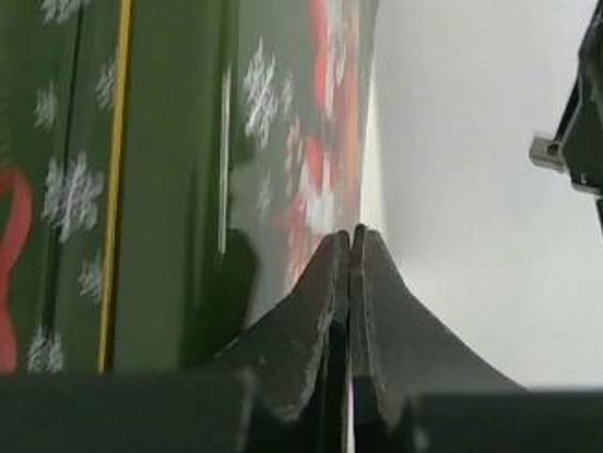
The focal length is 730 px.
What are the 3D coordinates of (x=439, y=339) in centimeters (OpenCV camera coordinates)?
(1.7, 1.3, 8.7)

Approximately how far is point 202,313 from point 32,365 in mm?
27

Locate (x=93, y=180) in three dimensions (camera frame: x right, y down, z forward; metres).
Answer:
(-0.031, -0.007, 0.111)

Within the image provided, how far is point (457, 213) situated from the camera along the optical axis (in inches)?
31.24

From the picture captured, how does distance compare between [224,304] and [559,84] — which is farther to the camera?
[559,84]

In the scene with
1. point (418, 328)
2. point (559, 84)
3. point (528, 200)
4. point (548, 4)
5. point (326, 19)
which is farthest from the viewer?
point (528, 200)

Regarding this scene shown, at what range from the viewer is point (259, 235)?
13.2 cm

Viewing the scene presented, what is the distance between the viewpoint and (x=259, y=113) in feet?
0.423

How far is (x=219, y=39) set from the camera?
11.1cm

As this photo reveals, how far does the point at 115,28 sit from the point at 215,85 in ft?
0.060

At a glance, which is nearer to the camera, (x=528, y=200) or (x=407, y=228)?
(x=528, y=200)

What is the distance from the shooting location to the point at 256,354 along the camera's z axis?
8.4cm

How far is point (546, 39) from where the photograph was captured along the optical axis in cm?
65.6

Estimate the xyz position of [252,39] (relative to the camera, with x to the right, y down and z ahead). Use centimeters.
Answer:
(-0.8, -3.2, 12.3)

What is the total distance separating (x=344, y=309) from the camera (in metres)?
0.100

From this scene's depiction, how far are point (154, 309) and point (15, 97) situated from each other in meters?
0.041

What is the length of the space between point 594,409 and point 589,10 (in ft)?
2.243

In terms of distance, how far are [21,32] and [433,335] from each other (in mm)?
80

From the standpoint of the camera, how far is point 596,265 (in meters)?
0.793

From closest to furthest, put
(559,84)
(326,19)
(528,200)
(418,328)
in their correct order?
(418,328) → (326,19) → (559,84) → (528,200)

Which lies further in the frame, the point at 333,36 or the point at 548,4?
the point at 548,4

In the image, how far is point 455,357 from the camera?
8.1 centimetres

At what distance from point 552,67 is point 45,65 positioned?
0.636m
